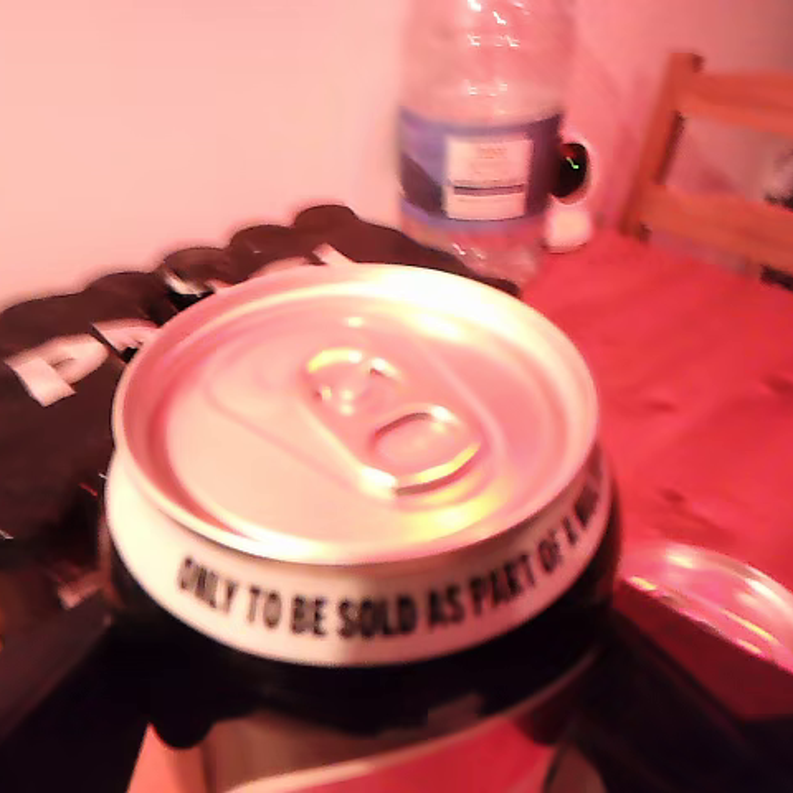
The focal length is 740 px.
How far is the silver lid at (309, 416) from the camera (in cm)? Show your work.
Actual size ≈ 5.1 cm
Edge pixels: (114, 422), (596, 408)
Apparent size = √((596 - 114)² + (422 - 408)²) = 482 px
Depth = focal length · actual size / apparent size = 740 · 5.1 / 482 = 7.8 cm
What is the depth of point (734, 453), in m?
0.55
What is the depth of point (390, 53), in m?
0.69
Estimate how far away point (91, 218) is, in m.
0.60
